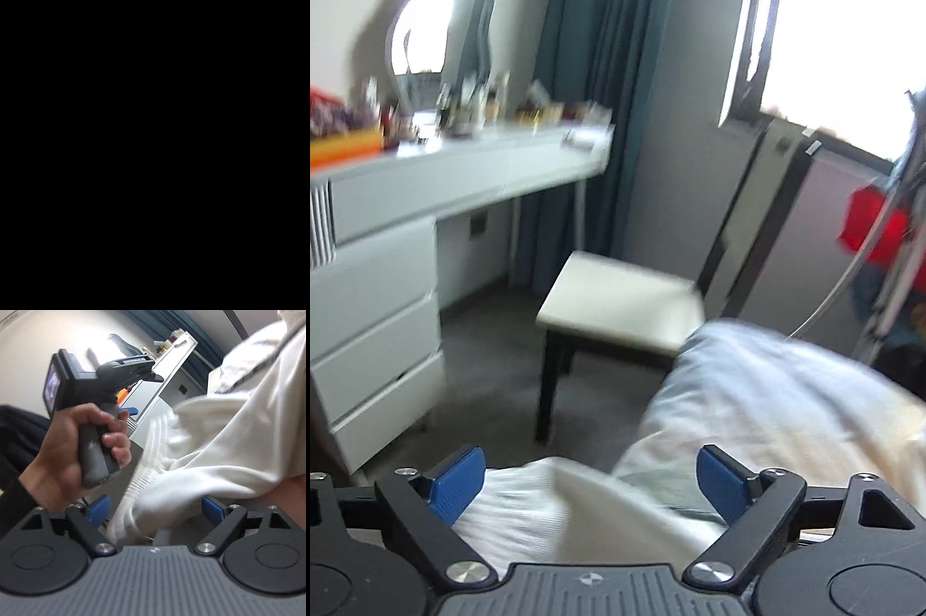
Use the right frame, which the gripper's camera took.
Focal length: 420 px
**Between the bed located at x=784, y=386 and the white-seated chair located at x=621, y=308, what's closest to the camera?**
Going with the bed.

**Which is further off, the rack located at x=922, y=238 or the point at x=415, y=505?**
It's the rack located at x=922, y=238.

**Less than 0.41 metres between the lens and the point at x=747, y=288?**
no

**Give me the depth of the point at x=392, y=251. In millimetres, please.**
It's about 753 millimetres away.

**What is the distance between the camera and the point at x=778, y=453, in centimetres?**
34.5 centimetres.

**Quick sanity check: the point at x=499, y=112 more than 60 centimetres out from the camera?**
yes

